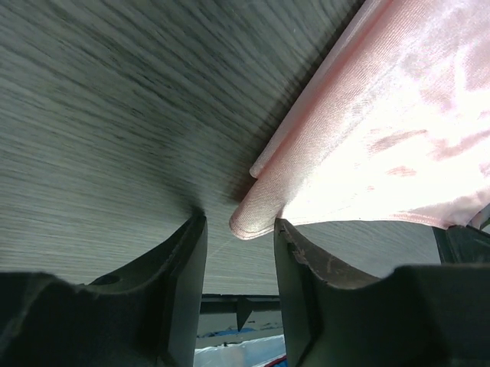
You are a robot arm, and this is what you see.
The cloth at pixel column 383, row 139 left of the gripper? No
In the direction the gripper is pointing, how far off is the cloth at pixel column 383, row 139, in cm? 2.3 centimeters
